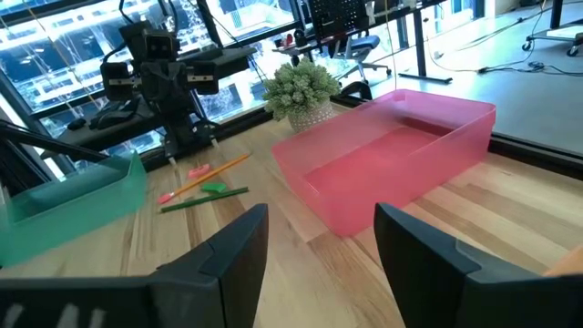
**Please say if the green pencil is on the left or right of the tool.
Options: right | left**
left

**Fingertips to the pink plastic bin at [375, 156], what's the distance?
Options: 380 millimeters | 746 millimeters**
380 millimeters

**How far must the jaws travel forward to reach the level of the green pencil?
Options: 349 millimeters | 552 millimeters**
349 millimeters

